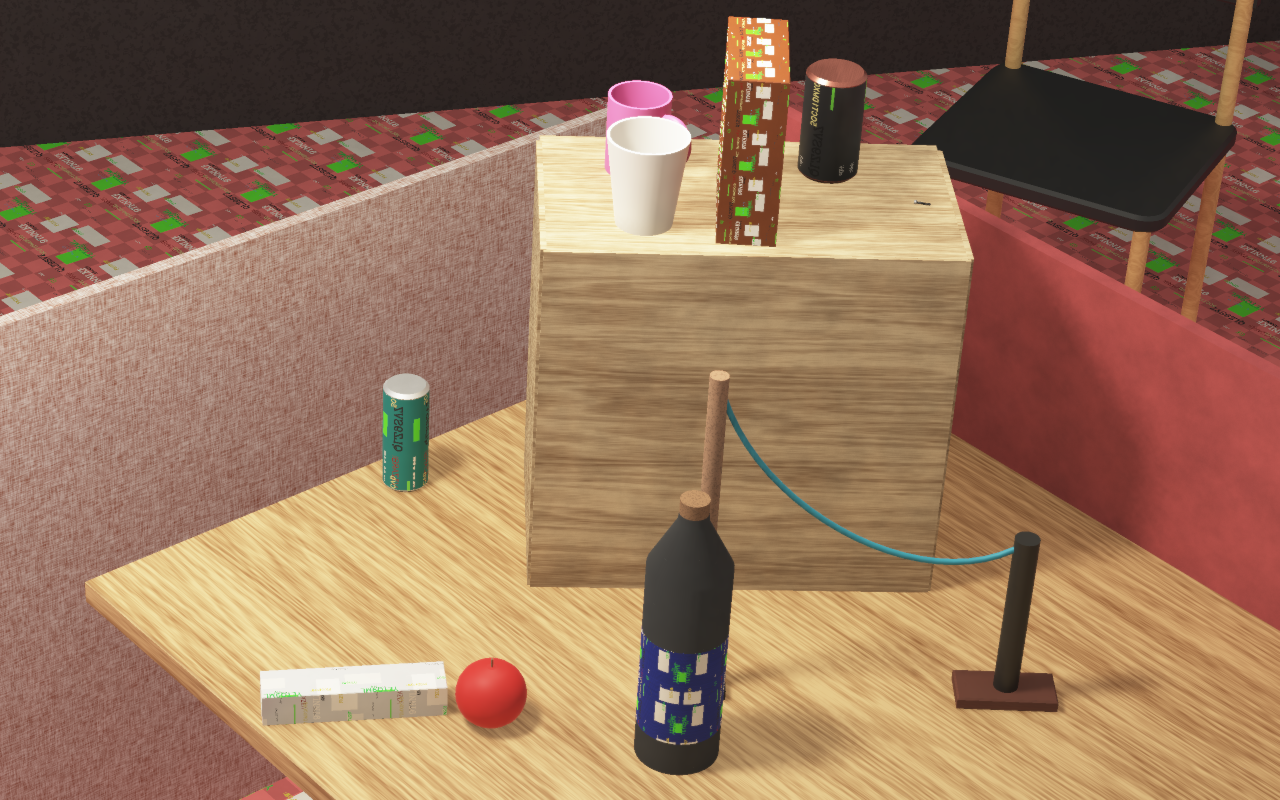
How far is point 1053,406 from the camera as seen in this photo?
11.062 feet

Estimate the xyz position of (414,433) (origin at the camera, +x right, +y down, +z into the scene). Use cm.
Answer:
(-25.8, 3.8, 330.7)

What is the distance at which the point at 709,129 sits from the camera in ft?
18.789

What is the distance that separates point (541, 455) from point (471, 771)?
0.371 m

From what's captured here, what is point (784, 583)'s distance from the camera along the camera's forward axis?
10.571 ft

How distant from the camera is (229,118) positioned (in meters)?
5.610

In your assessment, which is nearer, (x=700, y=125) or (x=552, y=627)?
(x=552, y=627)

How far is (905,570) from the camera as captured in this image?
3221 millimetres

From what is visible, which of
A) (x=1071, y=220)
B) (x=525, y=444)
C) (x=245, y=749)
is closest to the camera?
(x=525, y=444)

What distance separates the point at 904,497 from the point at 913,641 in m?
0.158

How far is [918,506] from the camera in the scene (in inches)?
125.00

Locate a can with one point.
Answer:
(405, 432)

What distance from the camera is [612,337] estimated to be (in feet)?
9.973

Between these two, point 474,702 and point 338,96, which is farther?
point 338,96

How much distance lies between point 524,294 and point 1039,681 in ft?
3.551

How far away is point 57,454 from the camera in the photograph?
3.452 meters

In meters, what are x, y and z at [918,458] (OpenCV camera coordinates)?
(0.302, 0.064, 3.141)

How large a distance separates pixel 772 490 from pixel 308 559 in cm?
52.6
